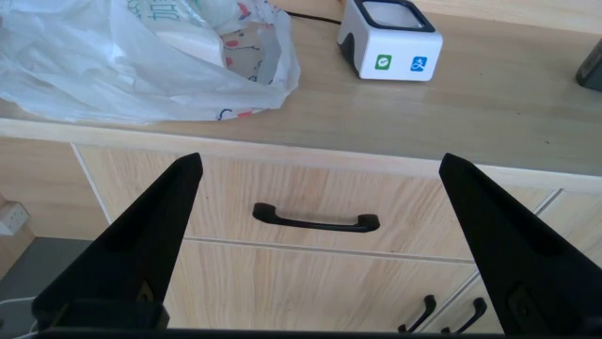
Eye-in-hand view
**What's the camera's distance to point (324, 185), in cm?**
26.9 centimetres

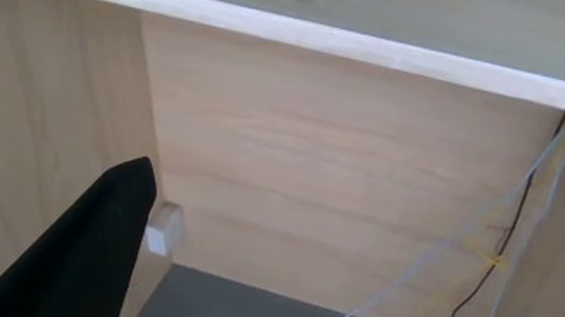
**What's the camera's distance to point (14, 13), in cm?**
68.7 centimetres

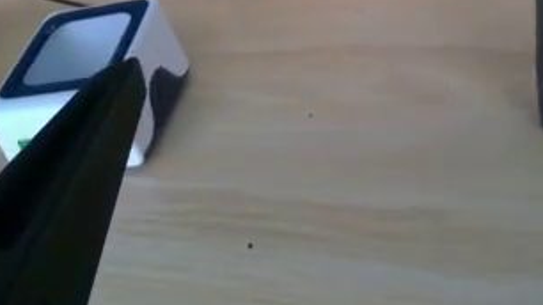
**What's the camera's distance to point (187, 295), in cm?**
29.4 centimetres

